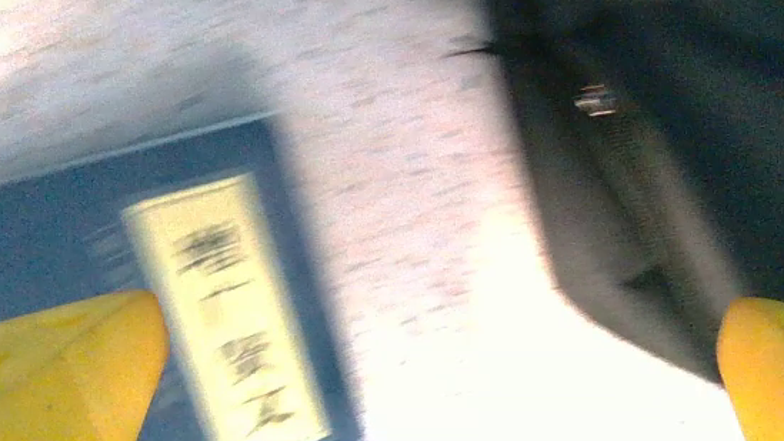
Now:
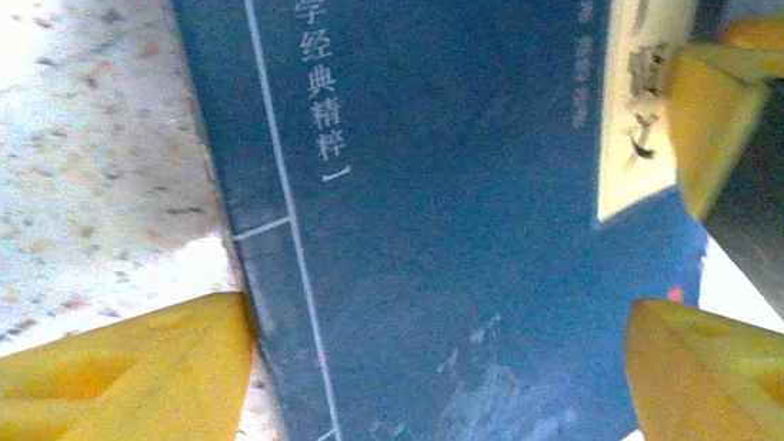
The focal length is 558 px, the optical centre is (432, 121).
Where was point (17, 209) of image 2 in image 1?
out of view
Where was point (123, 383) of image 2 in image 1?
on the gripper
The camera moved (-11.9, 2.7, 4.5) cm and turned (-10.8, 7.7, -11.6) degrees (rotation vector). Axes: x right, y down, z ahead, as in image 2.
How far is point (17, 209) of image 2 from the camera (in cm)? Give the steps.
Match in image 1: out of view, so can't triangulate
Depth by eye ≈ 9.0 cm
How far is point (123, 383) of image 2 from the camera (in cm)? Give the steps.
Match in image 1: it moves with the camera, so can't triangulate
Depth by eye ≈ 6.4 cm
